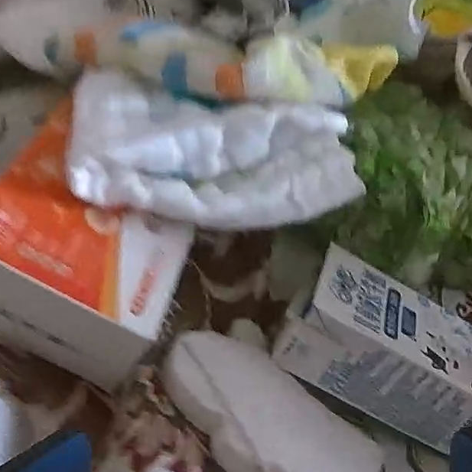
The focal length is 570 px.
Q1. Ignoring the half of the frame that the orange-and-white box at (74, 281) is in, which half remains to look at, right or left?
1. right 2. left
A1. 1

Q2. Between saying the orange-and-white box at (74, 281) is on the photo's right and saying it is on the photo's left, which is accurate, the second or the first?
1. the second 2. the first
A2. 1

